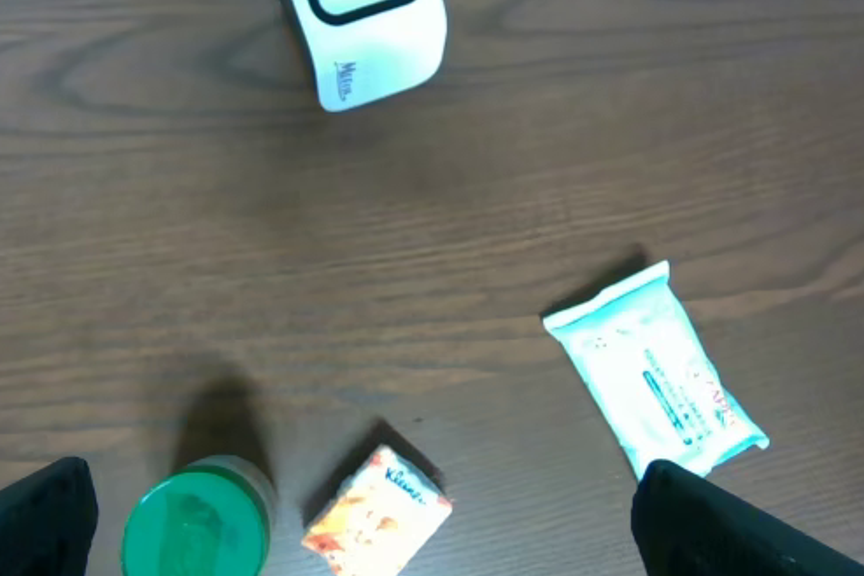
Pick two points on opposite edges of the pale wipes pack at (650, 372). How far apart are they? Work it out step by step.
True span: about 12.4 cm
Opposite edges: (603, 289), (709, 473)
Span in pixels = sqrt((709 - 603)^2 + (473 - 289)^2) = 212 px
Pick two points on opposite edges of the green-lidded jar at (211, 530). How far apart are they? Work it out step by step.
True span: about 6.6 cm
Opposite edges: (123, 530), (270, 530)
Span in pixels = 270 - 123 = 147 px
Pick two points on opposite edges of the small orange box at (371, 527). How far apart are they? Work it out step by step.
True span: about 7.3 cm
Opposite edges: (334, 571), (422, 469)
Span in pixels = sqrt((422 - 334)^2 + (571 - 469)^2) = 135 px
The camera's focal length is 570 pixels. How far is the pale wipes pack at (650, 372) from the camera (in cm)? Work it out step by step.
Distance from the camera = focal length * true span / span in pixels = 570 * 12.4 / 212 = 33.3 cm
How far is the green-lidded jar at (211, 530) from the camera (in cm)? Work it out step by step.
Distance from the camera = focal length * true span / span in pixels = 570 * 6.6 / 147 = 25.6 cm
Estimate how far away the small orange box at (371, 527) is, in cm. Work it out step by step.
Distance from the camera = focal length * true span / span in pixels = 570 * 7.3 / 135 = 30.8 cm
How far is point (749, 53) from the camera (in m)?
0.424
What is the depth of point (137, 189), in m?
0.371
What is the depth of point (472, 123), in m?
0.397
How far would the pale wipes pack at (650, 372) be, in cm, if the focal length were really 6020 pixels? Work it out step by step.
Distance from the camera = focal length * true span / span in pixels = 6020 * 12.4 / 212 = 352.1 cm
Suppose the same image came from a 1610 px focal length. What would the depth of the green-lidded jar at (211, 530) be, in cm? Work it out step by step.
Distance from the camera = focal length * true span / span in pixels = 1610 * 6.6 / 147 = 72.3 cm
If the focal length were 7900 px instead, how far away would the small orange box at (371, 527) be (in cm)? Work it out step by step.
Distance from the camera = focal length * true span / span in pixels = 7900 * 7.3 / 135 = 427.2 cm
